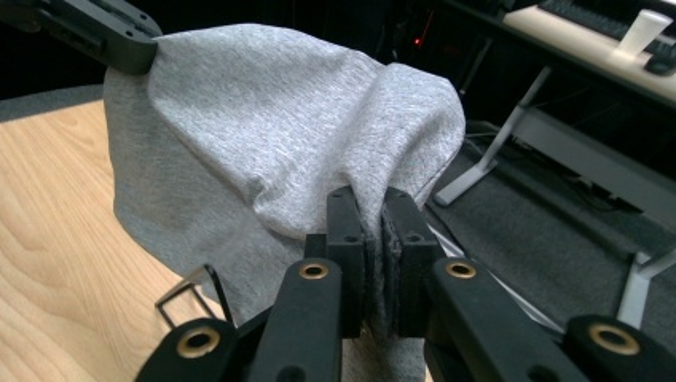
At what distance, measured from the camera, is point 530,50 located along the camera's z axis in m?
0.833

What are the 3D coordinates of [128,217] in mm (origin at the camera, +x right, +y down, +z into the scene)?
(-131, 17, 217)

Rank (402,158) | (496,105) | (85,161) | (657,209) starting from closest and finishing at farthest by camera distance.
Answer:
(402,158)
(85,161)
(657,209)
(496,105)

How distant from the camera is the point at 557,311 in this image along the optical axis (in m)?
1.216

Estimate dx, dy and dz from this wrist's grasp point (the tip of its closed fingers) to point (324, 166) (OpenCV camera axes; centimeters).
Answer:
(-1.5, -1.8, 5.0)

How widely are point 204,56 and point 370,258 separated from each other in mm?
143

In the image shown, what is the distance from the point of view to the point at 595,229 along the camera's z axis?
5.162 feet

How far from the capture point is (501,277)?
1269 millimetres

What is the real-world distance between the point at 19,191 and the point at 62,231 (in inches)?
3.11

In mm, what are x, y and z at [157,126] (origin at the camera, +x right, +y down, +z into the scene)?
(-98, -35, 188)

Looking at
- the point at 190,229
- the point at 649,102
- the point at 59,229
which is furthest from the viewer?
the point at 649,102

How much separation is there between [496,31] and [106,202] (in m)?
0.912

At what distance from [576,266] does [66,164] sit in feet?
5.405

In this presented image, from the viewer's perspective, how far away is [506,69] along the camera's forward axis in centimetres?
173.2

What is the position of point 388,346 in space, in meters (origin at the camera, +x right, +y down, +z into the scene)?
(0.014, 0.042, 0.093)

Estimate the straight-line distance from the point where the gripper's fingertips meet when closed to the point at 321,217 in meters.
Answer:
0.034

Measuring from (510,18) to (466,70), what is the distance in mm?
745

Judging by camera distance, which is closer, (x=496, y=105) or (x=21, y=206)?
(x=21, y=206)

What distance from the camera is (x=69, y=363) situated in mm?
278

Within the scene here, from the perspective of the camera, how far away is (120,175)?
0.208 metres

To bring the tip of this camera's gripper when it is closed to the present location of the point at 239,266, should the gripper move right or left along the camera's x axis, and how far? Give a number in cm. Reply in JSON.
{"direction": "left", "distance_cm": 6.1}

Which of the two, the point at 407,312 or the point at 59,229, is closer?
the point at 407,312

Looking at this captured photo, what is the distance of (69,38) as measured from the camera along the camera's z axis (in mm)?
149

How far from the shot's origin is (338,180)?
0.426ft

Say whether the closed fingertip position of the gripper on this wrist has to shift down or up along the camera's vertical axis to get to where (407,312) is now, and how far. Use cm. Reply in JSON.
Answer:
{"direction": "down", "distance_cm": 2.3}

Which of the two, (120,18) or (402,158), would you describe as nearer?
(402,158)

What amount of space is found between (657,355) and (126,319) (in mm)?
362
